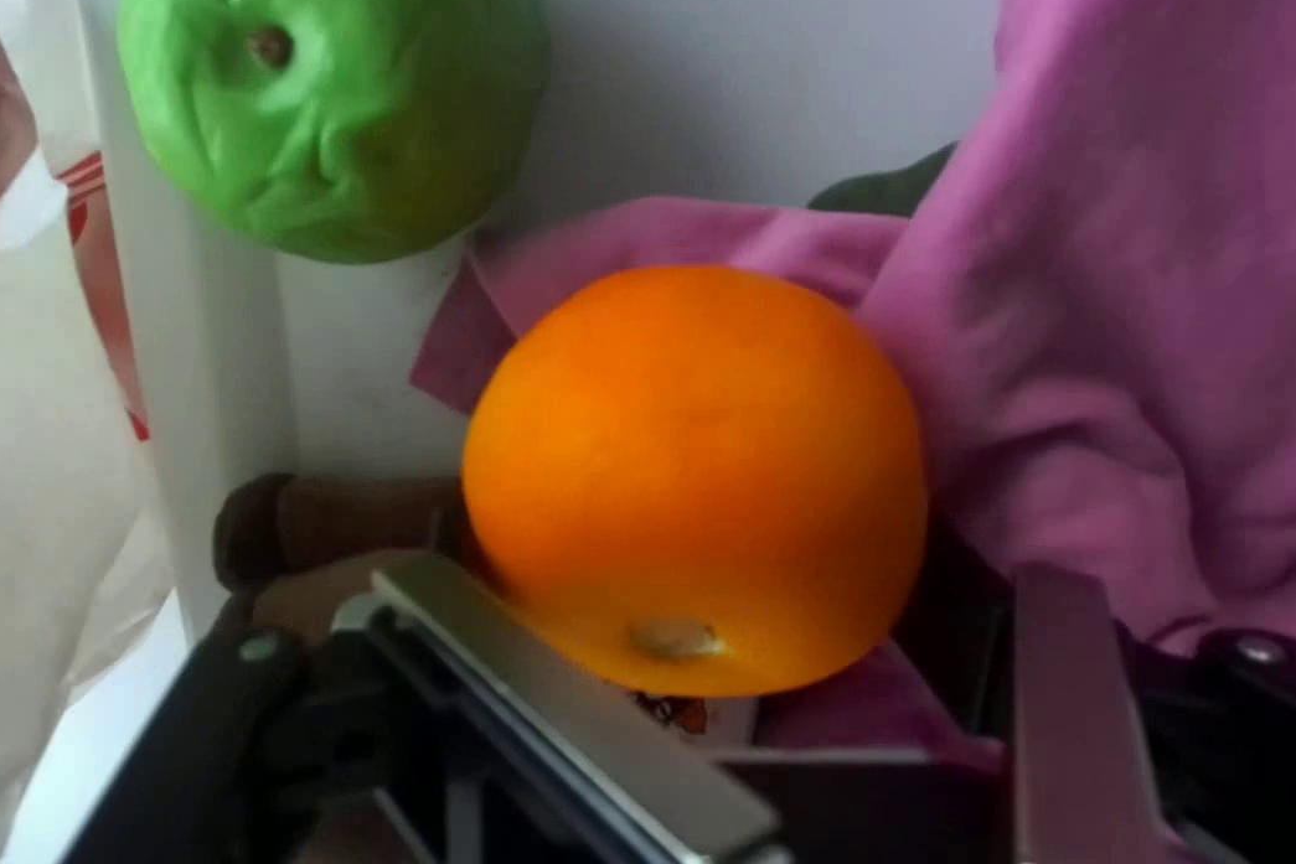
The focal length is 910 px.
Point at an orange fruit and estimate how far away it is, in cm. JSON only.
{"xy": [698, 455], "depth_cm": 12.0}
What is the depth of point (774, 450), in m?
0.120
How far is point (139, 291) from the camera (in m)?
0.229
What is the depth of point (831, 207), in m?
0.187
